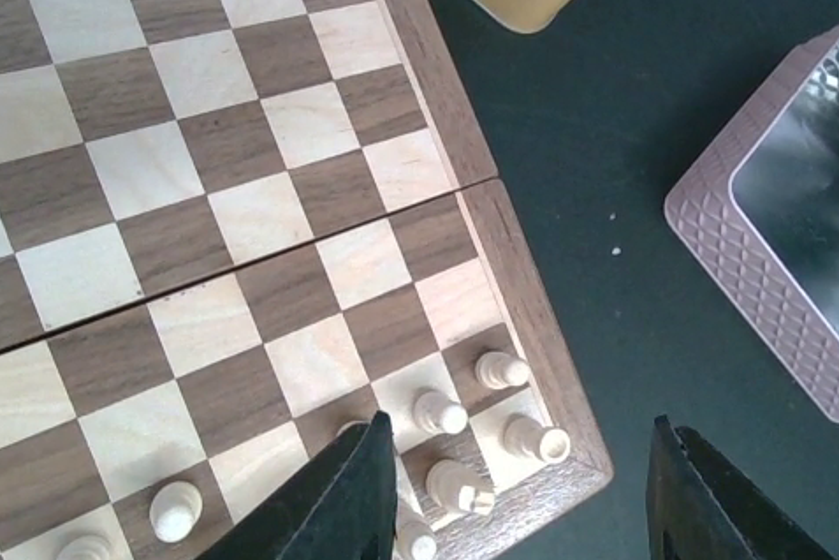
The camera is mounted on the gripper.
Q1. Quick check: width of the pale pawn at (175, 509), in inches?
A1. 0.6

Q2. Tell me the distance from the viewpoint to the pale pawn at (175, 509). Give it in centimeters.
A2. 22.6

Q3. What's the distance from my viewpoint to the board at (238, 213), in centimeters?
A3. 25.4

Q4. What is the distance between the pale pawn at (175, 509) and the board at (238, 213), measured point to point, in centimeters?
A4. 10.3

